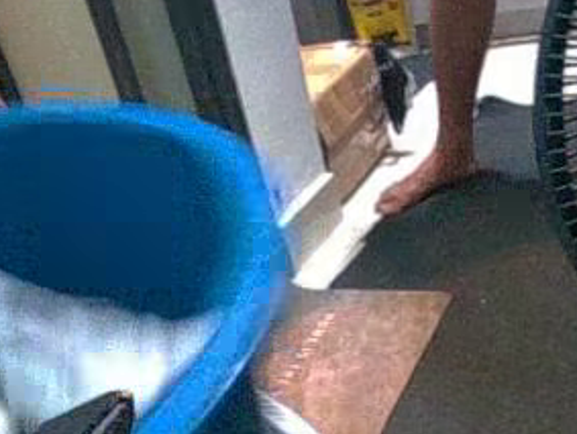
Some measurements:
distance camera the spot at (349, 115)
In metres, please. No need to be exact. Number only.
1.48

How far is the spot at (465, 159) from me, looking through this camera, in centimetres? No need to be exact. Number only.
142

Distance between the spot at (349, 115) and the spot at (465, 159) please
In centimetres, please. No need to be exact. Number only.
22

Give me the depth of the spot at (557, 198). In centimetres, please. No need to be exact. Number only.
41

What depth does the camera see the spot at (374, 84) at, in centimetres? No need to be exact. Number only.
157

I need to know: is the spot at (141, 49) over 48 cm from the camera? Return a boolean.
true

